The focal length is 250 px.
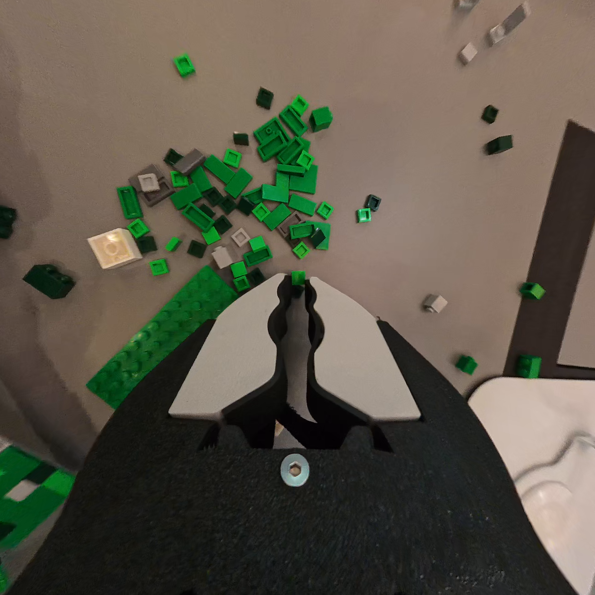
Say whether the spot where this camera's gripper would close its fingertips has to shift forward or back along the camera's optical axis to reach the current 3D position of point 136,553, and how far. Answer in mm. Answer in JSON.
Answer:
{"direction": "back", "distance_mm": 104}

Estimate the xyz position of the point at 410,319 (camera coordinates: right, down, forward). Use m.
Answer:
(0.078, 0.015, 0.173)

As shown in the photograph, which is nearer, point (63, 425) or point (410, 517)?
point (410, 517)

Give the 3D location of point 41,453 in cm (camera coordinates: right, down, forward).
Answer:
(-14.7, 9.0, 14.3)

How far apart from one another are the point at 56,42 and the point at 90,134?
0.138ft

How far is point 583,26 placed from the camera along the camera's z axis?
166 mm

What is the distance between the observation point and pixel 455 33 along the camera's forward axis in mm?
153

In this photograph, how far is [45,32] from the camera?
12.0cm

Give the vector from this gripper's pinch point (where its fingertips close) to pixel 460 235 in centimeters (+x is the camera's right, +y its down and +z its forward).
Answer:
(11.2, -3.3, 2.8)

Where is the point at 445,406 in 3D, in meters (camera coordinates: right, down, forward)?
(0.039, 0.029, 0.065)

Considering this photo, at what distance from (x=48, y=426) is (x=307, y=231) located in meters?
0.19

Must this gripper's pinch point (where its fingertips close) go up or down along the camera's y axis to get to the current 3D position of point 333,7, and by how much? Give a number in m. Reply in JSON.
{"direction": "up", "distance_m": 0.153}

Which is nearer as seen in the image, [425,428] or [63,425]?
[425,428]

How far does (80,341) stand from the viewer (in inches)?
5.50

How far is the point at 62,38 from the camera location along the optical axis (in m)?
0.12

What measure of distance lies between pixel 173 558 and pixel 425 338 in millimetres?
177

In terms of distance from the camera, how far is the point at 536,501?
7.74 inches

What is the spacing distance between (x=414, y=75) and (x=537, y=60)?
89 mm

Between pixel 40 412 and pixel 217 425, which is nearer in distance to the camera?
pixel 217 425

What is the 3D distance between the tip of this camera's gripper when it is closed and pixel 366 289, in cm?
5.0

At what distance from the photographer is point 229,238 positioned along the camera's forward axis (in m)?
0.15

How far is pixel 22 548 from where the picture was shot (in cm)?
14.7

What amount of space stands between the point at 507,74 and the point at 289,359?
0.764 ft

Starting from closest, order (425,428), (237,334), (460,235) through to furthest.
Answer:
(425,428) → (237,334) → (460,235)

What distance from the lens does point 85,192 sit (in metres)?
0.13

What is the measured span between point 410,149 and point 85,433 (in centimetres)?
26.1

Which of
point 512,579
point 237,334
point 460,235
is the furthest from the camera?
point 460,235
